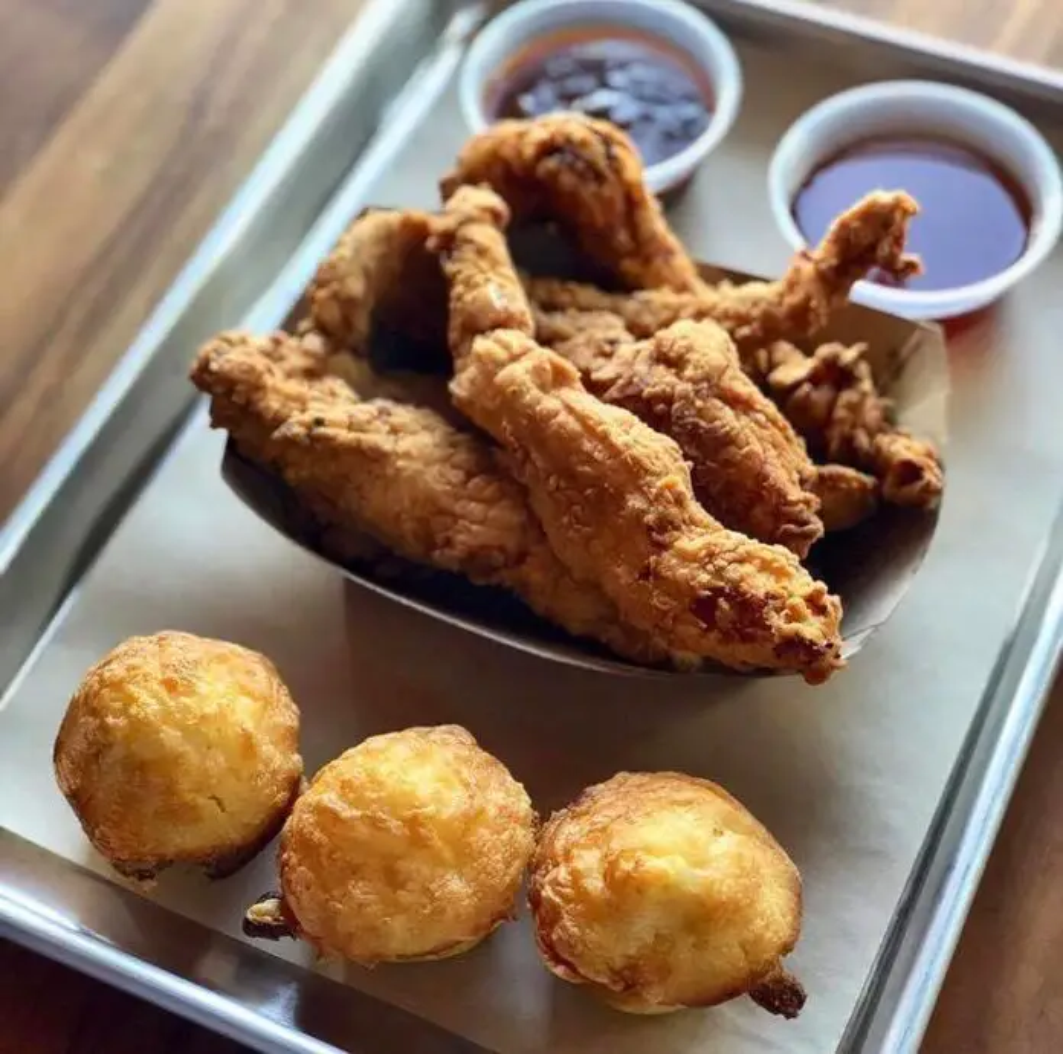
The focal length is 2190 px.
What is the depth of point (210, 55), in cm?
60.4
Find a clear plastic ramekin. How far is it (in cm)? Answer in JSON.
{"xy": [924, 121], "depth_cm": 55.5}
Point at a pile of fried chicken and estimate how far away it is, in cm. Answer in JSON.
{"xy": [588, 408], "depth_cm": 45.7}
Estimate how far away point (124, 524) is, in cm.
51.7
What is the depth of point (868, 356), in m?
0.503
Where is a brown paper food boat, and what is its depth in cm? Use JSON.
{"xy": [833, 559], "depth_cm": 48.5}
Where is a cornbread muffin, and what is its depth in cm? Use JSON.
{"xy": [666, 895], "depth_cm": 41.7}
